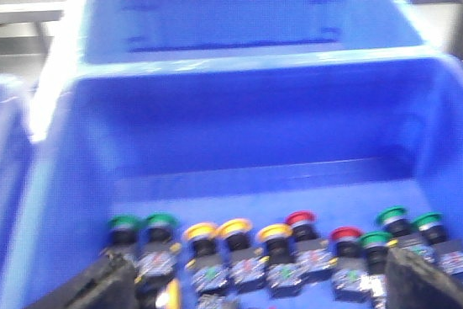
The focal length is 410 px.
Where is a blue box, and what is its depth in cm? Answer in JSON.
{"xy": [122, 31], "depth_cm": 68.9}
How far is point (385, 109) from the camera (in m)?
0.517
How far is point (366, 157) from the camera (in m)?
0.576
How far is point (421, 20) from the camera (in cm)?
53.1
